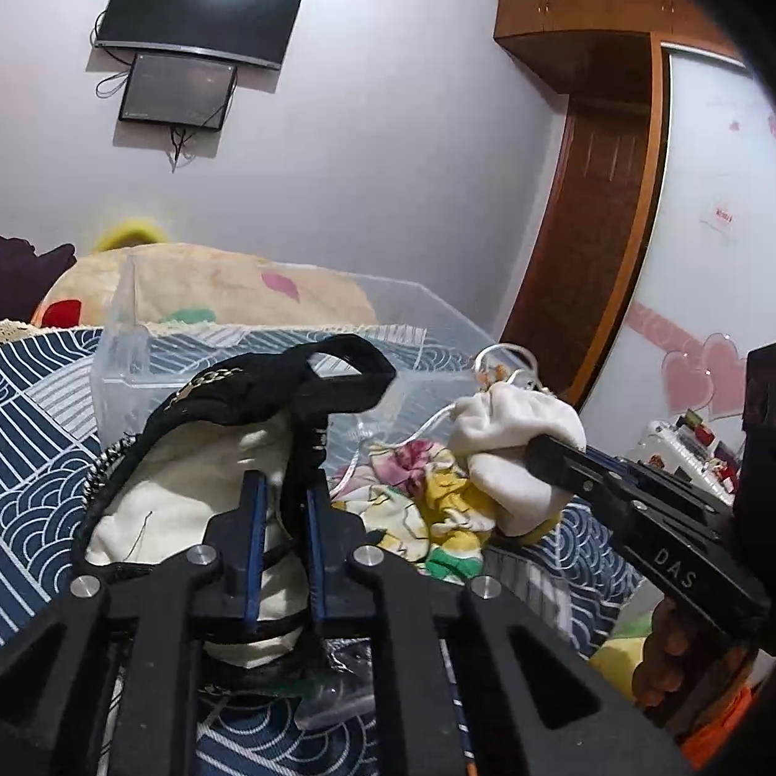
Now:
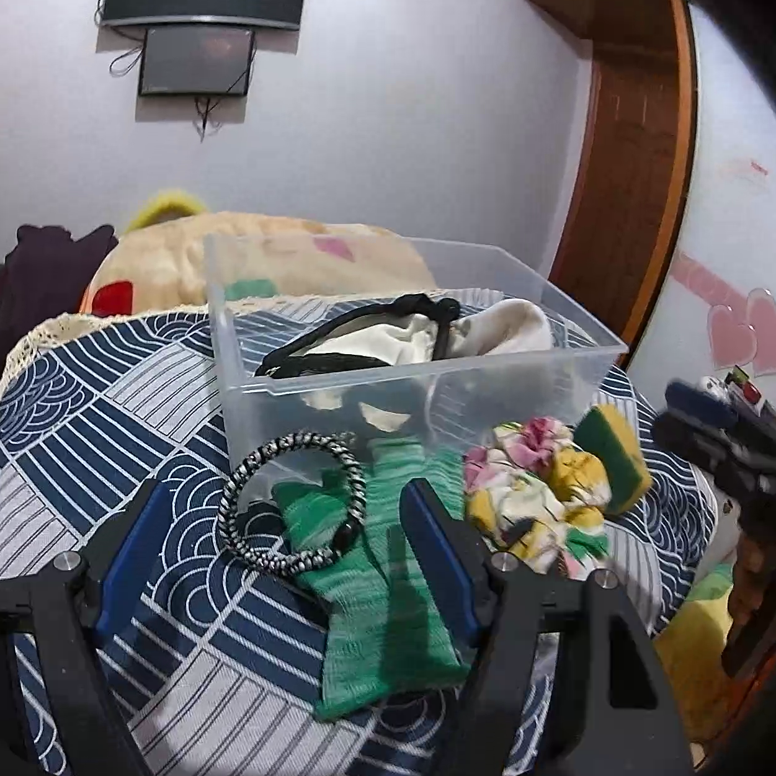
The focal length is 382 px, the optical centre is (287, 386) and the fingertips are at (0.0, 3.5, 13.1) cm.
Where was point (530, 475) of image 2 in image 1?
[395, 492]
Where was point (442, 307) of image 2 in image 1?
[337, 338]
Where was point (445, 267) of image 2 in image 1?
[382, 304]
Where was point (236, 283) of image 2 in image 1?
[178, 311]
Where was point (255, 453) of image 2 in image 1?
[116, 444]
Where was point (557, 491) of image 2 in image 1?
[429, 511]
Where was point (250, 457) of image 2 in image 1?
[111, 446]
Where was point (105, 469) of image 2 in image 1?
[11, 455]
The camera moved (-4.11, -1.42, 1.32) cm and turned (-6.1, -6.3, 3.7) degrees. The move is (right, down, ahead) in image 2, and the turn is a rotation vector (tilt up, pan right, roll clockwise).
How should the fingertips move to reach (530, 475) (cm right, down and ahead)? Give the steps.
Same point in image 1: (395, 492)
Lens distortion: too large to triangulate
Depth: about 14.0 cm
Right of the camera: about 10.7 cm
Down from the camera: about 3.9 cm
Offset = (right, down, depth) - fingertips = (10.7, 3.9, 14.0) - (0.0, 3.5, 13.1) = (10.7, 0.4, 0.9) cm
Would the fingertips close on that exact spot? no
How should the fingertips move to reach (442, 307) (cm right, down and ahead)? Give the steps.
Same point in image 1: (337, 338)
Lens distortion: too large to triangulate
Depth: about 22.9 cm
Right of the camera: about 10.0 cm
Down from the camera: about -5.1 cm
Offset = (right, down, depth) - fingertips = (10.0, -5.1, 22.9) - (0.0, 3.5, 13.1) = (10.0, -8.6, 9.8) cm
Would the fingertips close on that exact spot? no
